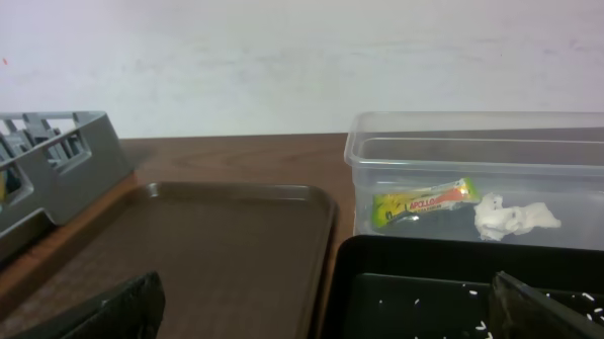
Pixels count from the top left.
How far from the tips of my gripper is the snack wrapper near (439, 197)?
a. 29.4 centimetres
b. 14.9 centimetres
c. 7.5 centimetres
a.

